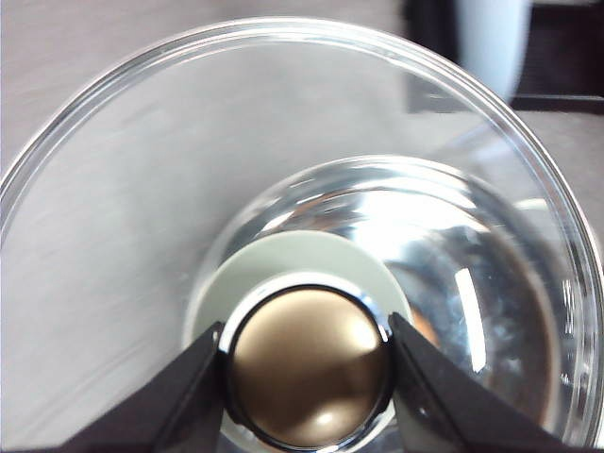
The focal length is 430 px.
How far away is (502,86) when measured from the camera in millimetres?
329

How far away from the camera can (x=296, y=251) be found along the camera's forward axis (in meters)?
0.123

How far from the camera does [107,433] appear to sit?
0.071 meters

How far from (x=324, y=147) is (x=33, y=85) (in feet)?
1.002

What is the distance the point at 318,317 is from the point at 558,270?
0.124 meters

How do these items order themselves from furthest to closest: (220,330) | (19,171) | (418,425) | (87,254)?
(87,254) > (19,171) > (220,330) > (418,425)

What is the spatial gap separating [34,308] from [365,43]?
14.90 inches

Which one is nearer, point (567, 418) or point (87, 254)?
point (567, 418)

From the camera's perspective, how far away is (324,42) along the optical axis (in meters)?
0.197

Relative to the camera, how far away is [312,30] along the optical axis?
0.168 metres

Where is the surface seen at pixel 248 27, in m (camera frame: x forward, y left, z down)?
(0.164, 0.025, -0.076)

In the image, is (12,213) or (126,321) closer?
(12,213)

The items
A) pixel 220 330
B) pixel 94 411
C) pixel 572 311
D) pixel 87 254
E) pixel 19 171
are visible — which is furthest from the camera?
pixel 87 254

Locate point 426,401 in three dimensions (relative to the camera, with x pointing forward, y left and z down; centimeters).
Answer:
(9.0, -2.3, 3.7)

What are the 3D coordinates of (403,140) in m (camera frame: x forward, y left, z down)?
(0.489, -0.102, -0.098)

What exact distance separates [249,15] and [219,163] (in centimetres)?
16.0

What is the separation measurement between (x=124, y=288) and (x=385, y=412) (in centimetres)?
34.2

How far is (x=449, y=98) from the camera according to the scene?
0.569ft

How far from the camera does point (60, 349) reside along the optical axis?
38.0 cm

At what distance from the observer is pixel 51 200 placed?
41.6 centimetres

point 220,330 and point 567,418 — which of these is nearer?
point 220,330

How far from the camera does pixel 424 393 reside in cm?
9.0

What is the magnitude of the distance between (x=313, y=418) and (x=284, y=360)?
0.015 m
